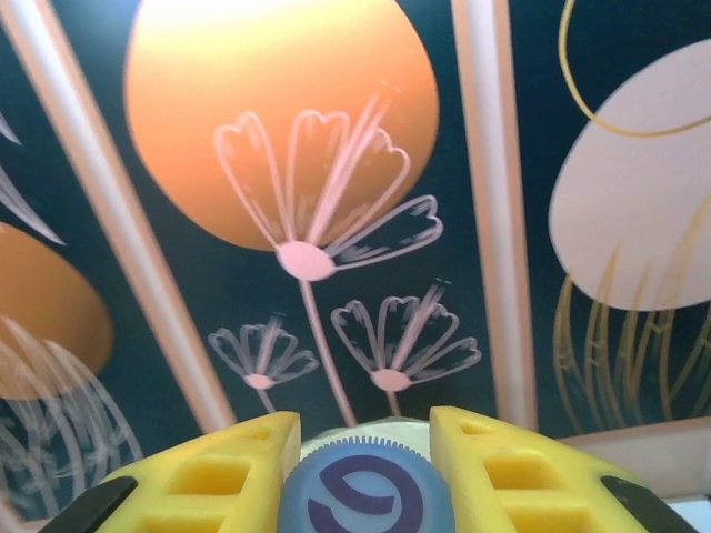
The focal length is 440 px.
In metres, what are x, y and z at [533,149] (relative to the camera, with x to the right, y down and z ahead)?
(0.158, -0.108, 0.385)

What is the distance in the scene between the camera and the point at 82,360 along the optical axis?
48.6 cm

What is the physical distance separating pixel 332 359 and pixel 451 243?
180 millimetres

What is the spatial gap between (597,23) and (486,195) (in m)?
0.16

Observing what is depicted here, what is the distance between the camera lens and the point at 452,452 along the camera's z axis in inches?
2.80

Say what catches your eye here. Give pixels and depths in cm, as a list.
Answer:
- blue cap (361, 501): 7.9 cm

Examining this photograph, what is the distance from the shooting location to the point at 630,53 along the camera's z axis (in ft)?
1.16

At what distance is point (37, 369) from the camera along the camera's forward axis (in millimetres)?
491

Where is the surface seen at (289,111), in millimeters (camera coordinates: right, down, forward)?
(-56, -137, 374)

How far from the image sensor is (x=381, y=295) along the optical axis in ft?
1.47

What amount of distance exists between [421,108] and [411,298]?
0.18m

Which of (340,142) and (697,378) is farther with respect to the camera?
(697,378)

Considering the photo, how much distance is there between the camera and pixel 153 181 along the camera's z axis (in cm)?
40.0

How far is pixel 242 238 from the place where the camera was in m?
0.42

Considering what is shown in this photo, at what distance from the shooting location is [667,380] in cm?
49.2

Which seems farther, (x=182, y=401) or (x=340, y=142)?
(x=182, y=401)

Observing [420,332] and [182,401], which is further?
[182,401]

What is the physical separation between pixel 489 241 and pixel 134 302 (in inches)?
14.38
